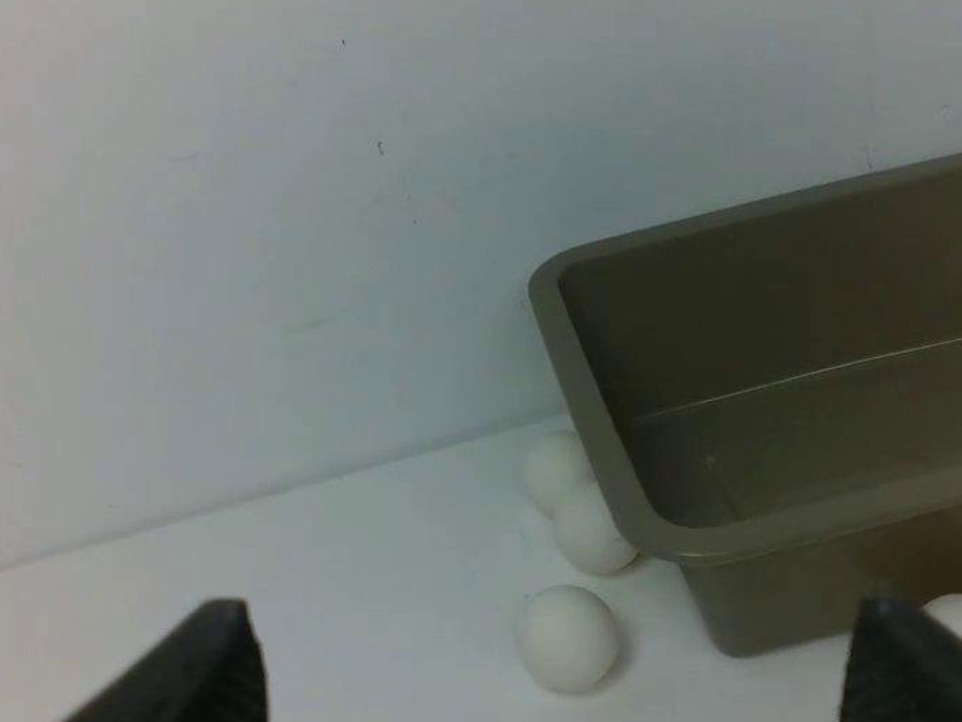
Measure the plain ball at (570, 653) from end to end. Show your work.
Actual size: about 4.3 cm
Edge pixels: (570, 587), (570, 693)
Size in the image = 693 - 587 = 106 px
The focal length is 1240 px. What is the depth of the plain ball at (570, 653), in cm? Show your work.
Distance from the camera = focal length * actual size / size in the image = 1240 * 4.3 / 106 = 50.3 cm
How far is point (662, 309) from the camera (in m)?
0.612
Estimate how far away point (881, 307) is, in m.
0.643
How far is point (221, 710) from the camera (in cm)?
10.2
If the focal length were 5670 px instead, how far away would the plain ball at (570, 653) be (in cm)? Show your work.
Distance from the camera = focal length * actual size / size in the image = 5670 * 4.3 / 106 = 230.0 cm
